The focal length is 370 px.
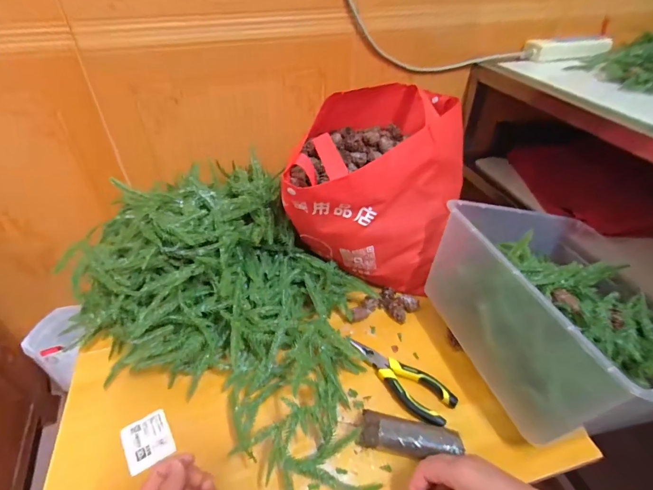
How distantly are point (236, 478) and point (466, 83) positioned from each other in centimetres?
82.2

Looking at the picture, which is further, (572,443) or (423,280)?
(423,280)

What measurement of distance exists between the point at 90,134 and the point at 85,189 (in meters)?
0.111

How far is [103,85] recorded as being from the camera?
1.969ft

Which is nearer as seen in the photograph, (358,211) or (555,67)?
(358,211)

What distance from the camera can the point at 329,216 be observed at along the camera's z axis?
496 mm

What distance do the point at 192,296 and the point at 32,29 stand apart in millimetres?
461

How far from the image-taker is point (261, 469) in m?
0.401

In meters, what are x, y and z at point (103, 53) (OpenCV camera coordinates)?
(-0.349, -0.300, 0.575)

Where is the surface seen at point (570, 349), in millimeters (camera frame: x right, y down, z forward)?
(227, 97, 348)

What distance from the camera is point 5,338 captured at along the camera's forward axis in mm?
800

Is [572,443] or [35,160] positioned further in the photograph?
[35,160]

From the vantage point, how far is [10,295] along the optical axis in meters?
0.806

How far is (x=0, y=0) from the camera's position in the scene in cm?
50.7

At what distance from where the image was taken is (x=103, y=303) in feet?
1.679

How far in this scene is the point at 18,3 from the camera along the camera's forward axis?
51.3cm

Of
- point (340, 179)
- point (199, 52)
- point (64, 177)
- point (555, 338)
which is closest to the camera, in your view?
point (555, 338)

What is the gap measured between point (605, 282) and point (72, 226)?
0.939m

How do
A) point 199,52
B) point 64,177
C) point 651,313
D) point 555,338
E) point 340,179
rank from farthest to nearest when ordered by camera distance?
point 64,177 → point 199,52 → point 651,313 → point 340,179 → point 555,338

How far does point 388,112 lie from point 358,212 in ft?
1.057

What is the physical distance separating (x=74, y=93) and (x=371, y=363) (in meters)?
0.631

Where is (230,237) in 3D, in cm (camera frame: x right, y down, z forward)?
(-12.6, -1.1, 48.7)

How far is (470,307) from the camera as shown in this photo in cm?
48.1
